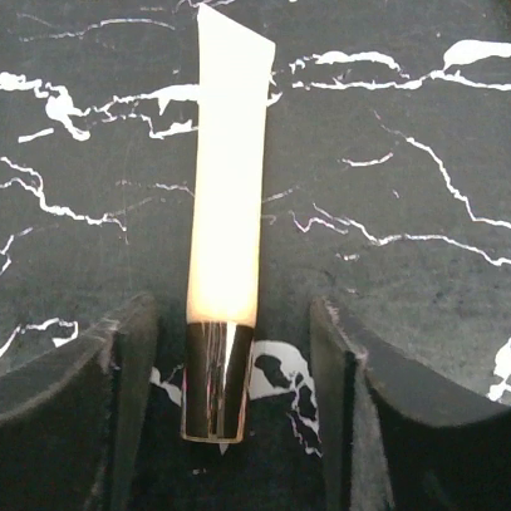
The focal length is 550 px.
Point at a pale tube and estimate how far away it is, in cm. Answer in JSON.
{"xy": [236, 53], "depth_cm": 16.9}
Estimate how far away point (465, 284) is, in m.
0.156
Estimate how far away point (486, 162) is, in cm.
16.8
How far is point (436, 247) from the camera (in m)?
0.160
